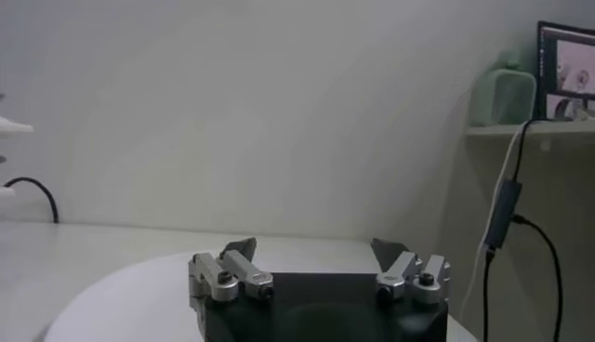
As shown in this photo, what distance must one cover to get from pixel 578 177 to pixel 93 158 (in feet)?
3.967

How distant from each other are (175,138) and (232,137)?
11.4 centimetres

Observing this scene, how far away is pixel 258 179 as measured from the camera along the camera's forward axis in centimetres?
64.9

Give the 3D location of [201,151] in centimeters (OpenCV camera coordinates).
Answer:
(-20.3, -4.2, 62.1)

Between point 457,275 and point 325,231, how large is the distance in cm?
37.3

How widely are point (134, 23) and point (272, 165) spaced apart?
1.247 ft

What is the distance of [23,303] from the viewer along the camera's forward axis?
1.073 ft

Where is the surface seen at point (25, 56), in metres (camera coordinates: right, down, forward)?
(-0.503, -0.212, 0.553)

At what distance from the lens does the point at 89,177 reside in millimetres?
589

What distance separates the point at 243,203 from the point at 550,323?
0.934m

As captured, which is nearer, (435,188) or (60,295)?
(60,295)

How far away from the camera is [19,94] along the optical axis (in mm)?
558

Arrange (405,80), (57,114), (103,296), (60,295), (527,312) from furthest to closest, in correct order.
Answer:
1. (527,312)
2. (405,80)
3. (57,114)
4. (60,295)
5. (103,296)

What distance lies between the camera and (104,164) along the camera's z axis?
1.942 ft

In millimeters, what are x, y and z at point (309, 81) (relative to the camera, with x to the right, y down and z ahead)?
(17, -192, 644)

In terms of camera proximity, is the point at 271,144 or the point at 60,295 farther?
the point at 271,144

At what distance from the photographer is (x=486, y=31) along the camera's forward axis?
71.0 centimetres

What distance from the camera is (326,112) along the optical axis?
0.660 m

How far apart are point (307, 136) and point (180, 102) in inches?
10.44

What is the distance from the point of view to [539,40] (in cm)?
72.5

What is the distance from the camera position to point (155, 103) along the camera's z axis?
1.955 ft

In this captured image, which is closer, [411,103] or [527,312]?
[411,103]

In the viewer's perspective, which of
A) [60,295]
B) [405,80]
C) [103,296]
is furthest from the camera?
[405,80]
